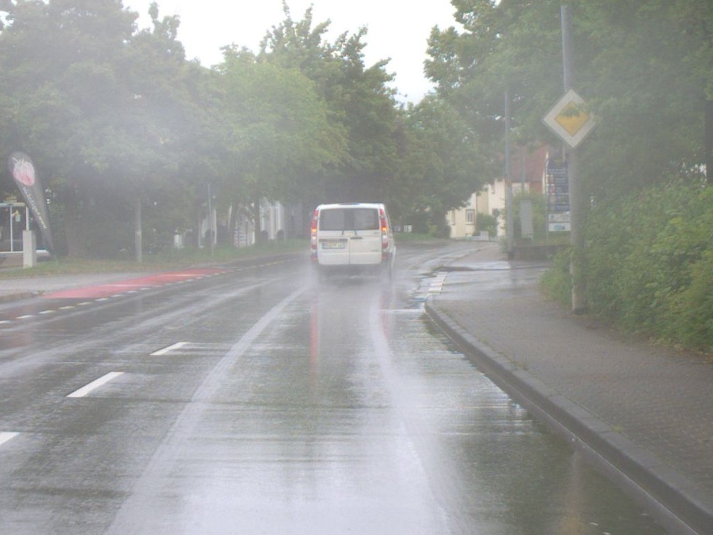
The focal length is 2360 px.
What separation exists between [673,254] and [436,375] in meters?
6.12

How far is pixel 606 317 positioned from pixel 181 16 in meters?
46.1

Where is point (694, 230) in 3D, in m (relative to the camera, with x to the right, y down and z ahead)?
(3.63, -0.40, 25.41)

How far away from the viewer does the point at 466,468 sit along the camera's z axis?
31.1 m

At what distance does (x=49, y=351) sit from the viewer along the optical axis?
220 ft

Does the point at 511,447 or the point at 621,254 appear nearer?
the point at 621,254

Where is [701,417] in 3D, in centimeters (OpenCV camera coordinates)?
(233, 100, 1603)

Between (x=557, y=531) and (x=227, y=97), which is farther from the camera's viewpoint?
(x=227, y=97)

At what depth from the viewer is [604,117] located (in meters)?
30.9

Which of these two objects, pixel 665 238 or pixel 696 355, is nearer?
pixel 696 355

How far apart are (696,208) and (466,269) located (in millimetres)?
4927

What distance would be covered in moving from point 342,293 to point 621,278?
978 inches

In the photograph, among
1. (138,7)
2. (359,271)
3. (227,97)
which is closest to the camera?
(359,271)

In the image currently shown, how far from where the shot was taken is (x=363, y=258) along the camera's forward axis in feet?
175

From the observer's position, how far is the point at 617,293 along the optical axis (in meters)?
28.7

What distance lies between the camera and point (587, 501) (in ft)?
102

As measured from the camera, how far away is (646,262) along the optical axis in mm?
26450

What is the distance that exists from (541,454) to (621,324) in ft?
10.4

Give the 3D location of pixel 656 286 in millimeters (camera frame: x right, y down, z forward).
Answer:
(3292, 207, 25953)

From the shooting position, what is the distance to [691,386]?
18795mm

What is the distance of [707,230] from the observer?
24492 mm

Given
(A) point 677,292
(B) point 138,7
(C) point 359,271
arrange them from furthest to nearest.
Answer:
(B) point 138,7, (C) point 359,271, (A) point 677,292

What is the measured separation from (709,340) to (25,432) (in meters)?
8.88
